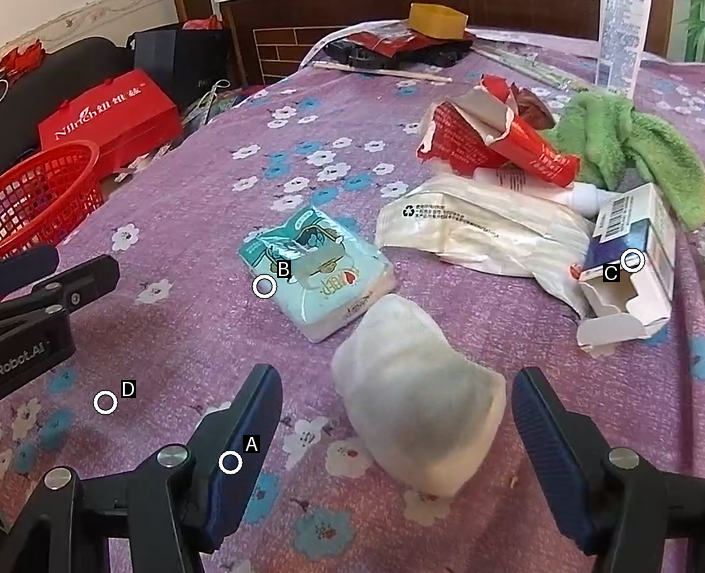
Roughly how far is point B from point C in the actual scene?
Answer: Approximately 0.175 m
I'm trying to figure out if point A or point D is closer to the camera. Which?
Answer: Point A
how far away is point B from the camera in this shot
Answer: Approximately 0.215 m
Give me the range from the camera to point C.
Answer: Approximately 0.150 m
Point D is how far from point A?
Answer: Approximately 0.151 m
